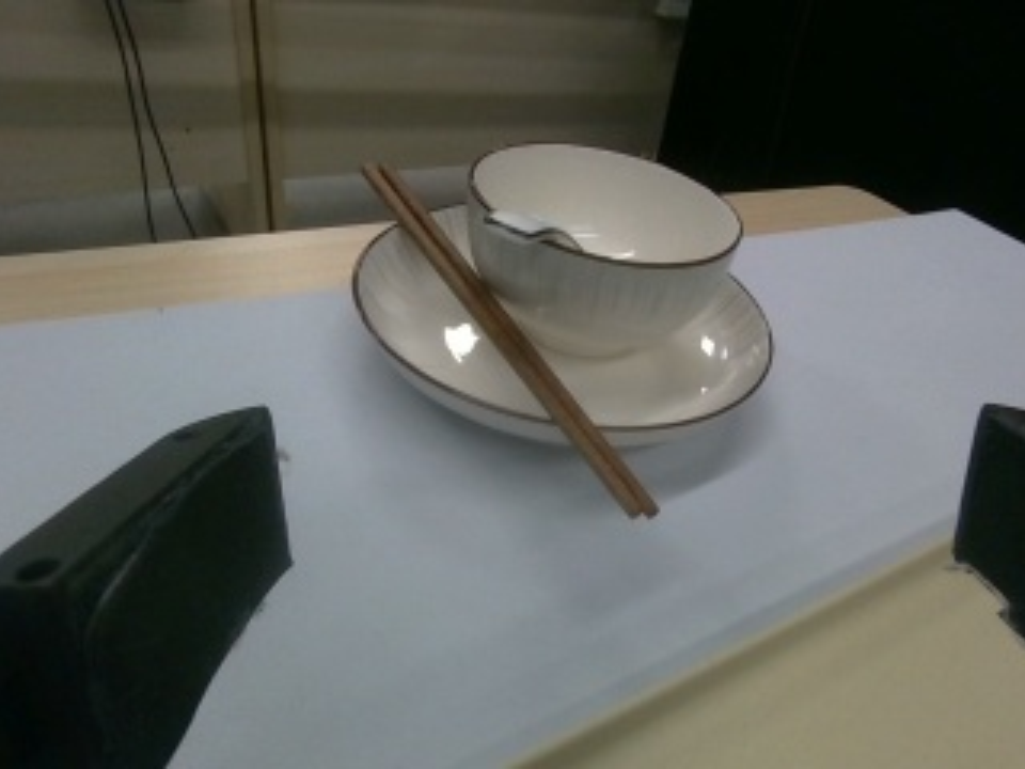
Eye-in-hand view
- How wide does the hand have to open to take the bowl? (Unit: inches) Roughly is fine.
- About 4 inches.
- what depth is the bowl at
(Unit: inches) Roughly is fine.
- About 10 inches.
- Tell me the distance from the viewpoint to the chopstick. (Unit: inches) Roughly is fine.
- About 10 inches.
